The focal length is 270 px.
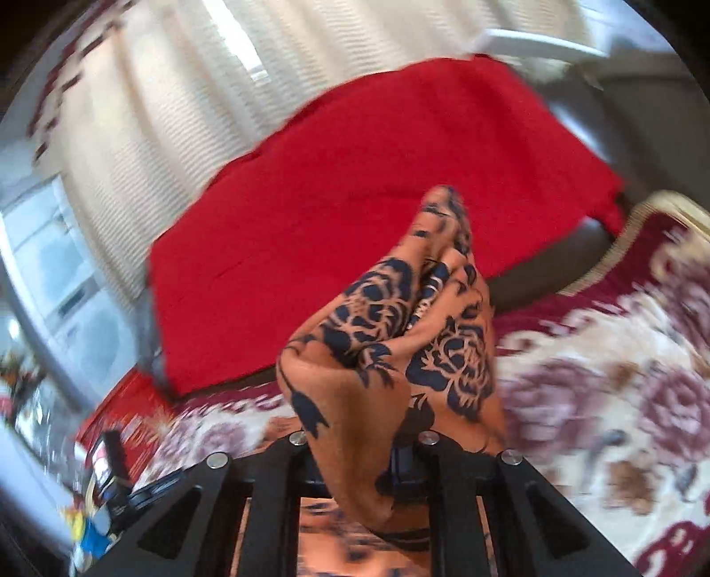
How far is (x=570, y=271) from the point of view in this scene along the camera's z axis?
34.3 centimetres

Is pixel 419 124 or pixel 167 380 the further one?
pixel 167 380

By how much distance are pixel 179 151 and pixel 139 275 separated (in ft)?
2.10

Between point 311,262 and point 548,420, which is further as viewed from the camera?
point 311,262

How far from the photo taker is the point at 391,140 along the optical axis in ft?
1.43

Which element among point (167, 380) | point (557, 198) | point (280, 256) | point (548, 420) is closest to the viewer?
point (548, 420)

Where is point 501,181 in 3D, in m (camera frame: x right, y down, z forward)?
(0.235, -0.216, 0.371)

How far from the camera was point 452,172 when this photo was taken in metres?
0.40

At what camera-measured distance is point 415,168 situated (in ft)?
1.39

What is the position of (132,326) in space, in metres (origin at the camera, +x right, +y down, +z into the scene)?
(-1.181, 0.076, 1.043)

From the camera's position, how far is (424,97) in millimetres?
397

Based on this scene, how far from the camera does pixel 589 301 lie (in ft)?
0.97

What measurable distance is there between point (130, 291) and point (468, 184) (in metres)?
1.51

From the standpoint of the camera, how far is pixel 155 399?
0.55 meters

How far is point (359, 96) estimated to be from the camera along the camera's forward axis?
448 mm

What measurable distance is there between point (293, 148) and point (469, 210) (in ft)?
1.34

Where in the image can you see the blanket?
[621,400]

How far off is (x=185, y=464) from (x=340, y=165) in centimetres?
66.8
